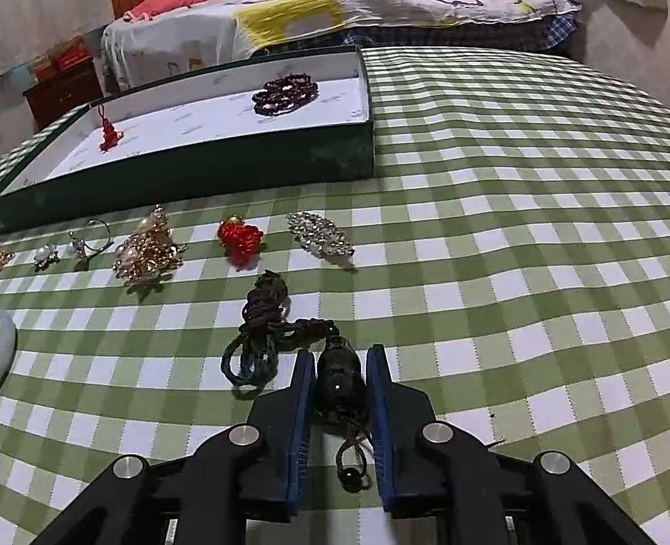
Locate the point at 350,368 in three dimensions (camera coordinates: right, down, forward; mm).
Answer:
(5, 30, 117)

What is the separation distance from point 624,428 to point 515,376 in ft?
0.16

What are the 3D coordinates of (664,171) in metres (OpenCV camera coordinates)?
(0.251, -0.076, 0.204)

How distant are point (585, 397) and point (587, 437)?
16 millimetres

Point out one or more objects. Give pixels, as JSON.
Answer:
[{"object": "braided cord necklace", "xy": [261, 335]}]

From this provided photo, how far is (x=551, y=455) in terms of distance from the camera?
64mm

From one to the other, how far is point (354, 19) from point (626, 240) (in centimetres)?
70.8

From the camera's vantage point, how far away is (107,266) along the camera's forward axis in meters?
0.19

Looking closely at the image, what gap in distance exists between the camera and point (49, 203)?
224mm

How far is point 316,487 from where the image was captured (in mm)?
103

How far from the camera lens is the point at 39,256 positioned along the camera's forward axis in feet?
0.66

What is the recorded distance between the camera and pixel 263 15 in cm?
56.4

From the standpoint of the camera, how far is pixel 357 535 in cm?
9.1

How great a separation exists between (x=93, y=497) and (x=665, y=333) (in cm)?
19.9

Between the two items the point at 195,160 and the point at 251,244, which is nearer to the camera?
the point at 251,244

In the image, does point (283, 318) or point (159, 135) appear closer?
point (283, 318)

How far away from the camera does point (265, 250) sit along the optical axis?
18.4cm

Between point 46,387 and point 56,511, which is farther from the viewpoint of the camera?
point 46,387
